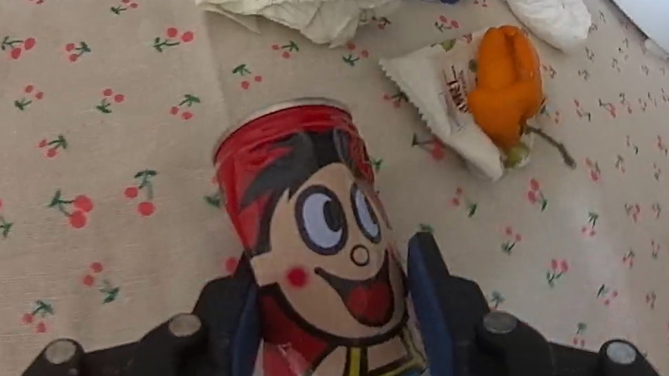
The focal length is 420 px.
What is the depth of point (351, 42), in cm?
20.7
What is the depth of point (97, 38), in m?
0.166
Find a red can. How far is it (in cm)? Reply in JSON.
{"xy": [321, 256], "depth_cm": 10.1}
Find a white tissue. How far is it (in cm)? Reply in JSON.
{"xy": [540, 5], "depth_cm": 23.2}
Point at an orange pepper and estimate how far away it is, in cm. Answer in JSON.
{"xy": [506, 88], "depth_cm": 18.2}
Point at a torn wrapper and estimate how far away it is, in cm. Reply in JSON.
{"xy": [439, 106], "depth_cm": 19.3}
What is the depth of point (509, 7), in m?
0.253
